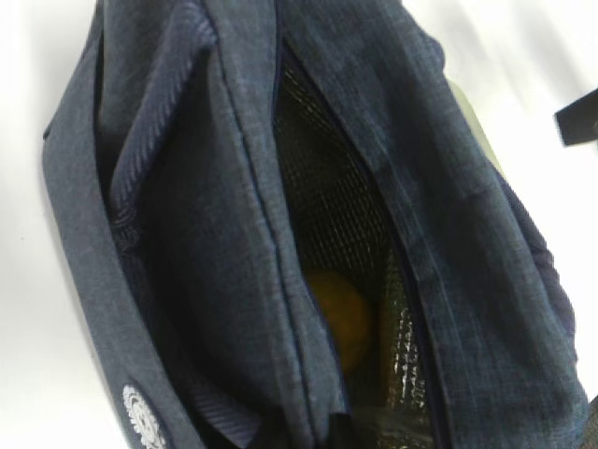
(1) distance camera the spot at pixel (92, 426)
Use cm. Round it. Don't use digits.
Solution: twenty-seven centimetres
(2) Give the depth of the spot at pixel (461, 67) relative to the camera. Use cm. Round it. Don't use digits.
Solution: forty-four centimetres
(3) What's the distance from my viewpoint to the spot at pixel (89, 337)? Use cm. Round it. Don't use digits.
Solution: twenty-eight centimetres
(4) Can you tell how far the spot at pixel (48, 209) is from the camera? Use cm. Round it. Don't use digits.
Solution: twenty-eight centimetres
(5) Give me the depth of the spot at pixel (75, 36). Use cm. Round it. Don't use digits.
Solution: thirty-one centimetres
